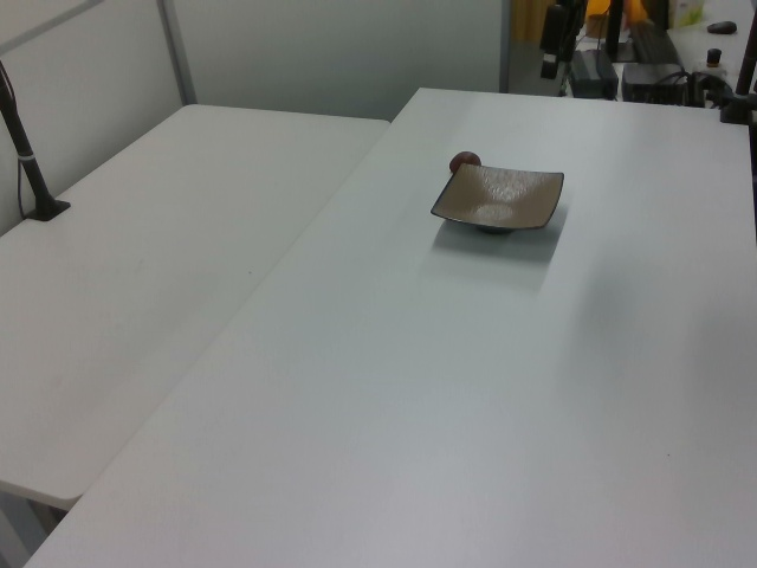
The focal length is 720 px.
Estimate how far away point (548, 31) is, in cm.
99.3
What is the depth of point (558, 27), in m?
0.985
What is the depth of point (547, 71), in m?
1.039
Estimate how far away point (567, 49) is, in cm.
110.6
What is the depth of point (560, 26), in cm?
98.4
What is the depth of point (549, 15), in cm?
98.4
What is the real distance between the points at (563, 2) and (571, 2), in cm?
1.2
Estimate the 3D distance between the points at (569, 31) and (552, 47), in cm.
4.1
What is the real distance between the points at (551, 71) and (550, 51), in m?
0.036
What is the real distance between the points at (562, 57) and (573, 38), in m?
0.032
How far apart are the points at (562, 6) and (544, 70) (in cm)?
8.7
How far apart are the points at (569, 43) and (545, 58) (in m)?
0.100
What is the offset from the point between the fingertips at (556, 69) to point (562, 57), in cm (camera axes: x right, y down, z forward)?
1.7, -2.7, 3.0
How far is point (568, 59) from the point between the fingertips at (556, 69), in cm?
4.4
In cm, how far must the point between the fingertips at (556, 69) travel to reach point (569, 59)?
4.4
